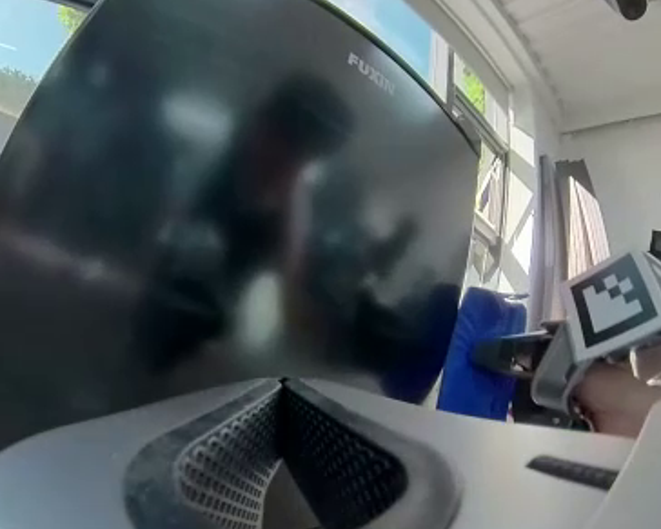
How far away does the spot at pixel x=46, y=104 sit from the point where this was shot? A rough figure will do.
9 cm
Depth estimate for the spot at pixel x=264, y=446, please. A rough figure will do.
9 cm
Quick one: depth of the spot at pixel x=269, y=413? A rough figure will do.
10 cm
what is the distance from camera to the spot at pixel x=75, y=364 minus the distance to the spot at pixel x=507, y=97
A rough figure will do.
-204 cm
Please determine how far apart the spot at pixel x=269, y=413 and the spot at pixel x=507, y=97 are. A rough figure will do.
310 cm
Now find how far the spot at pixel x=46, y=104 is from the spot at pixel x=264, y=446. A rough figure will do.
20 cm
